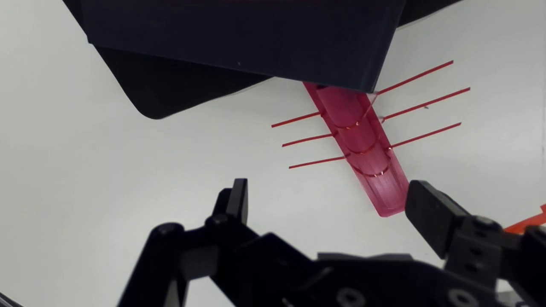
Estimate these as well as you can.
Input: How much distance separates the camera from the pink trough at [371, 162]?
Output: ~27.7 cm
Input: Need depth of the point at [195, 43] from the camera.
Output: ~20.1 cm
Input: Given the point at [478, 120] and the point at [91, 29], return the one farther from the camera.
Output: the point at [478, 120]
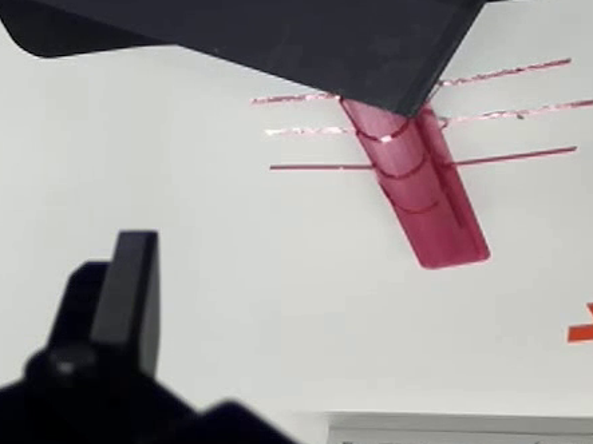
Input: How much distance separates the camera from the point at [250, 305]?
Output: ~65.1 cm
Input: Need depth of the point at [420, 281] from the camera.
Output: ~61.4 cm
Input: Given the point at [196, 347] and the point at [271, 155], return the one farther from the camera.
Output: the point at [196, 347]
